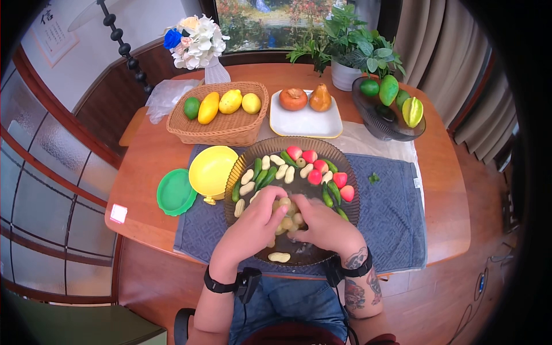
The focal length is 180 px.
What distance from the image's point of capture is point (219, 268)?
24.5 cm

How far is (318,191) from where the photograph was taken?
34.9 cm

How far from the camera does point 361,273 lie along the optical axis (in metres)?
0.223

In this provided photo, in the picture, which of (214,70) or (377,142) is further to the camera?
(214,70)

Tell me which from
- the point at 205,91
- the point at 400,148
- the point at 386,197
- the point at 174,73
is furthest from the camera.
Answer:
the point at 174,73

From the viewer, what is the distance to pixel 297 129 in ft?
1.548

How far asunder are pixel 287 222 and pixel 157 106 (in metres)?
0.632

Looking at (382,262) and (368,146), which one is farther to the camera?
(368,146)

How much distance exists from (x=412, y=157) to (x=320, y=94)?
0.359 meters

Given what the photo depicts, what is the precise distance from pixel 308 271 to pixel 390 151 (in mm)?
413

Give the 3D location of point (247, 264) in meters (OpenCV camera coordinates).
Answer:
(-0.018, 0.187, 0.359)

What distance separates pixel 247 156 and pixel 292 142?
0.344ft

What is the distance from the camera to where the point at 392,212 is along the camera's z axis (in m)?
0.342

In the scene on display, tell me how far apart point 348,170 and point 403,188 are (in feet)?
0.720

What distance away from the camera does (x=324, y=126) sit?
0.459 meters

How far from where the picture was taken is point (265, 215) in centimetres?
27.1

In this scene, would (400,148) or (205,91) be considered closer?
(400,148)

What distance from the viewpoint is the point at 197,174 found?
0.409m

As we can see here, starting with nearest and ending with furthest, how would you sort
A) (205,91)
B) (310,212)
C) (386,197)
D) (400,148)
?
(310,212), (386,197), (400,148), (205,91)

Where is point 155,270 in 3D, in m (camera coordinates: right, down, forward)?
(-0.755, 0.689, 1.046)

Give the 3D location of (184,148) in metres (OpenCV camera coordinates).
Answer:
(-0.222, -0.097, 0.514)

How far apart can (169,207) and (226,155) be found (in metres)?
0.208

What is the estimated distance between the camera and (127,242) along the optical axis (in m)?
1.079
